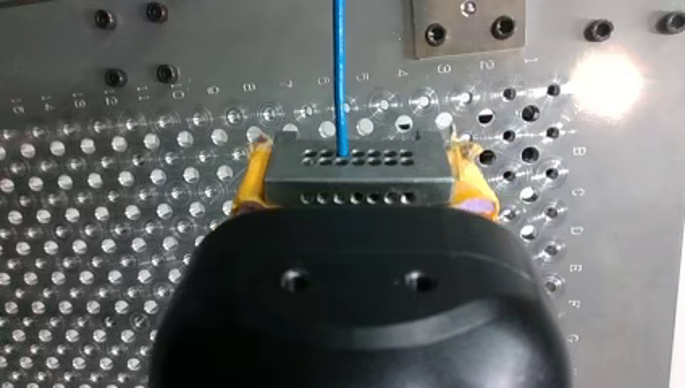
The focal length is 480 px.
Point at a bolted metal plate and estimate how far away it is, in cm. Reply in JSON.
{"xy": [470, 26], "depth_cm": 22.7}
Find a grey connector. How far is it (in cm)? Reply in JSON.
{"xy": [404, 185], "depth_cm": 11.7}
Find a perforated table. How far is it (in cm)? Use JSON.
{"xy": [99, 243], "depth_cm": 29.5}
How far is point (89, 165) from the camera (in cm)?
28.2
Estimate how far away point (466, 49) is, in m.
0.229
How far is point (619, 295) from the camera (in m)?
0.251
